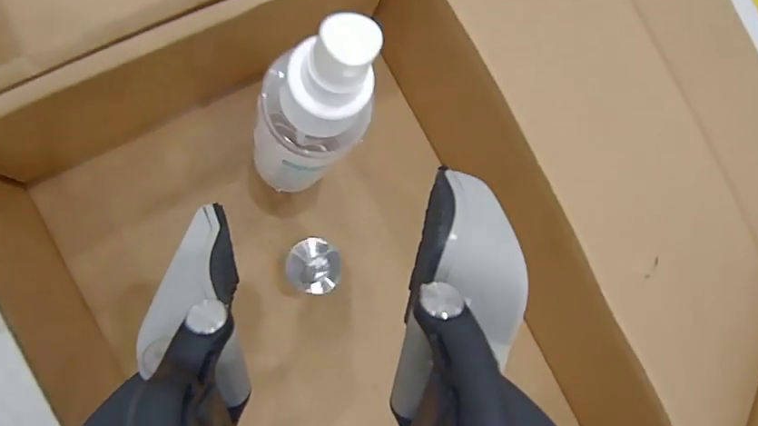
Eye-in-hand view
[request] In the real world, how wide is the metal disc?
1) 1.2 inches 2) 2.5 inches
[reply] 1
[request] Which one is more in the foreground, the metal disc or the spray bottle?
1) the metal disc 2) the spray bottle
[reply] 2
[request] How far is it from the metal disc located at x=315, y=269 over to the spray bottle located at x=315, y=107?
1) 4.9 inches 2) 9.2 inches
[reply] 1
